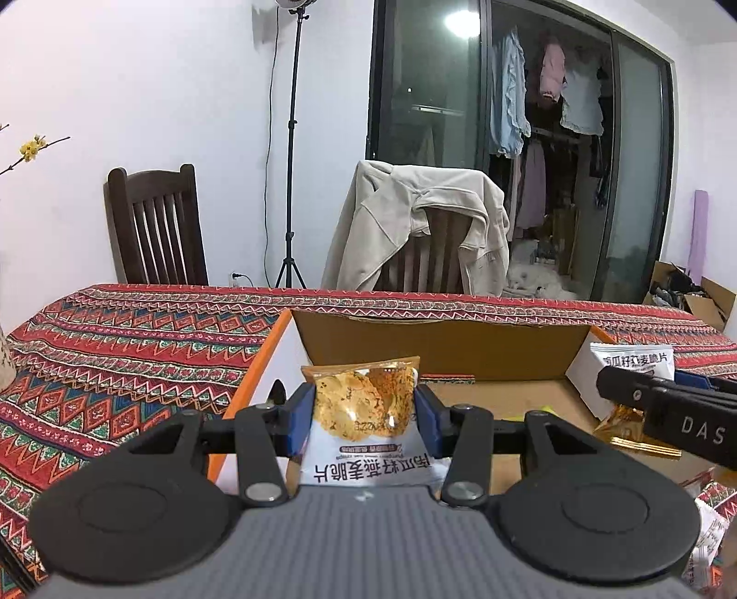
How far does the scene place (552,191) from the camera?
315.8 cm

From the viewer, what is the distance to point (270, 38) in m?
1.26

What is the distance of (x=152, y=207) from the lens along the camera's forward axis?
71.8cm

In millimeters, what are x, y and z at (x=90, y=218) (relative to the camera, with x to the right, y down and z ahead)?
(-562, -181, 521)

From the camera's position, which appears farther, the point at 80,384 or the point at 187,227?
the point at 187,227

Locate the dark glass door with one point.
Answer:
(429, 92)

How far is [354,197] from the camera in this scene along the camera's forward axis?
1038 millimetres

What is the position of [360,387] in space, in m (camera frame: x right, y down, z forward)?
(-0.002, 0.035, 0.148)

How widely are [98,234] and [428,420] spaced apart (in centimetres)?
75.9

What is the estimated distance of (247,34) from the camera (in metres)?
1.12

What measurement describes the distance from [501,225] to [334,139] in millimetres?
988

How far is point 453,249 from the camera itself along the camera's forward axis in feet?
3.57

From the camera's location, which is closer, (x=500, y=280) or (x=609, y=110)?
(x=500, y=280)

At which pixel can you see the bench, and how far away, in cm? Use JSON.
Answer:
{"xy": [115, 332], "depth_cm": 37.8}

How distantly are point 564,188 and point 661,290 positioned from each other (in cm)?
180.4

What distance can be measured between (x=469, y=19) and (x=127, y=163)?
197.3 cm

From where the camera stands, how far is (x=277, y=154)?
1.50m

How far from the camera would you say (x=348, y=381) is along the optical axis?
149 mm

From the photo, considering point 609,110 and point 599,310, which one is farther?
point 609,110
